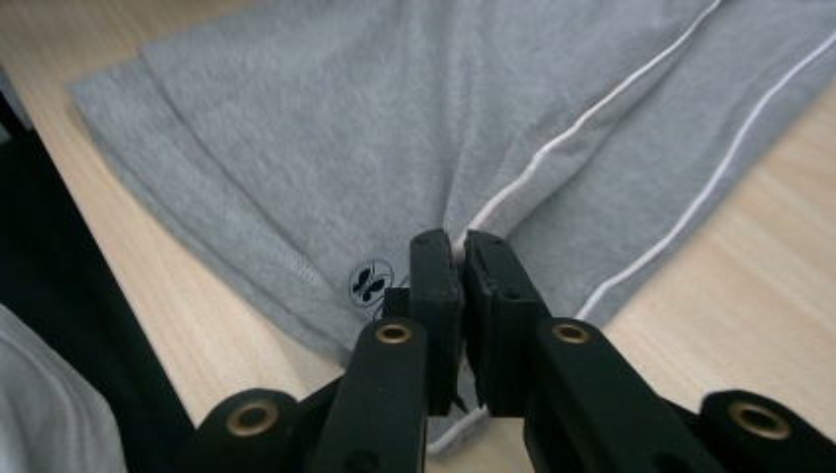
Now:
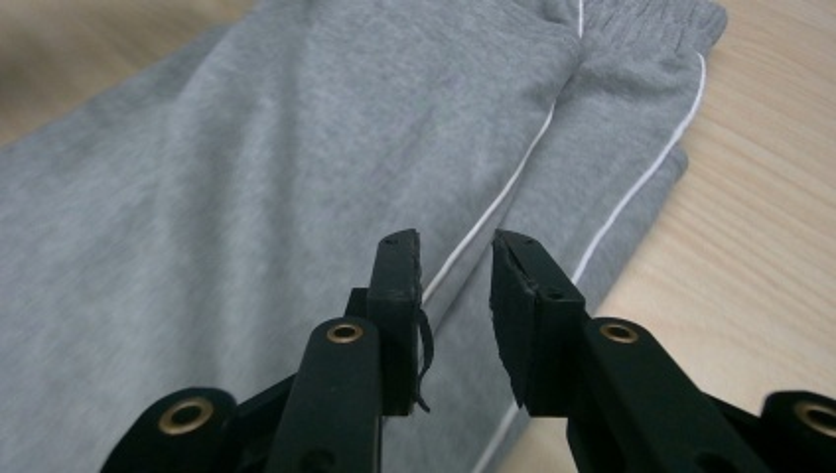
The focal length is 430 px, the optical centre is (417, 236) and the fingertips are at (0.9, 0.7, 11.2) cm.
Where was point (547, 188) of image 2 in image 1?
[719, 58]
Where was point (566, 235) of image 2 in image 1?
[736, 98]
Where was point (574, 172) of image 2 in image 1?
[745, 50]
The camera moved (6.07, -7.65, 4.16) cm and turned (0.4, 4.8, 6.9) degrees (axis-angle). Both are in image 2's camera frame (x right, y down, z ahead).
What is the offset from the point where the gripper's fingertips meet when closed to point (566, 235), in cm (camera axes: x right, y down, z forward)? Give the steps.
Same point in image 1: (736, 98)
Lens distortion: small
Corrected for the turn = (736, 98) rotated by (-0.4, -4.8, -6.9) degrees = (666, 75)
Shift in y = 75 - 235 = -160 px
Pixels from centre = 75 - 236 = -161 px
Depth = (focal length × move down - pixels from centre × move ahead) / shift = (430 × (-7.65) - (-161) × 4.16) / (-160) = (-3289.5 - (-669.76)) / (-160) = -2619.74 / (-160) = 16.4 cm
Right of the camera = (x - centre x) × depth / focal length = (566 - 417) × 16.4 / 430 = 5.7 cm
Down from the camera = (y - centre y) × depth / focal length = (235 - 236) × 16.4 / 430 = 0.0 cm
Offset = (right, down, depth) - fingertips = (5.7, 0.0, 16.4) - (0.9, 0.7, 11.2) = (4.8, -0.7, 5.2) cm
Between the fingers? no
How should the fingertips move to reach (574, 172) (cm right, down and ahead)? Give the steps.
Same point in image 1: (745, 50)
Lens distortion: small
Corrected for the turn = (745, 50) rotated by (-0.4, -4.8, -6.9) degrees = (668, 30)
Shift in y = 30 - 172 = -142 px
Pixels from centre = 30 - 236 = -206 px
Depth = (focal length × move down - pixels from centre × move ahead) / shift = (430 × (-7.65) - (-206) × 4.16) / (-142) = (-3289.5 - (-856.96)) / (-142) = -2432.54 / (-142) = 17.1 cm
Right of the camera = (x - centre x) × depth / focal length = (574 - 417) × 17.1 / 430 = 6.2 cm
Down from the camera = (y - centre y) × depth / focal length = (172 - 236) × 17.1 / 430 = -2.5 cm
Offset = (right, down, depth) - fingertips = (6.2, -2.5, 17.1) - (0.9, 0.7, 11.2) = (5.3, -3.2, 5.9) cm
Between the fingers? no
